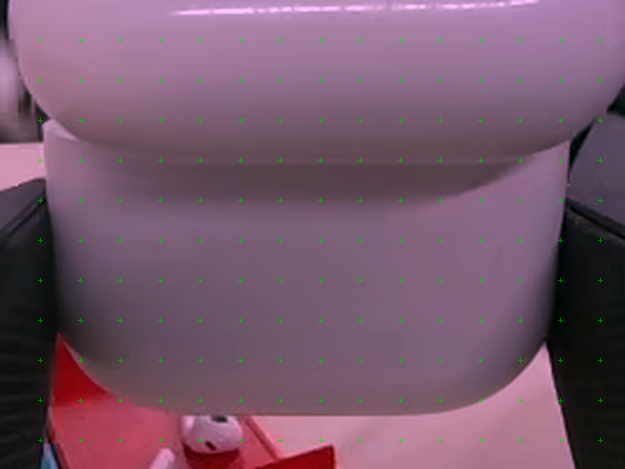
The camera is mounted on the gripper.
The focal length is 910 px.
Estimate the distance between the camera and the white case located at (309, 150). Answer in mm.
Approx. 79 mm.
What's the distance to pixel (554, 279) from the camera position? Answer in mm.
Approx. 94 mm.
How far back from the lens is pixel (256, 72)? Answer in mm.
Approx. 74 mm.
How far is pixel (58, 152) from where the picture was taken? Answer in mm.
Approx. 87 mm.
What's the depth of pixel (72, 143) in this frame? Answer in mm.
Approx. 85 mm.
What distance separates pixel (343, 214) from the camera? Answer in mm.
Approx. 84 mm.
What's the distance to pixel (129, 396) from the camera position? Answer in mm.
Approx. 94 mm.
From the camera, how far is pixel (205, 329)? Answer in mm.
Approx. 88 mm.
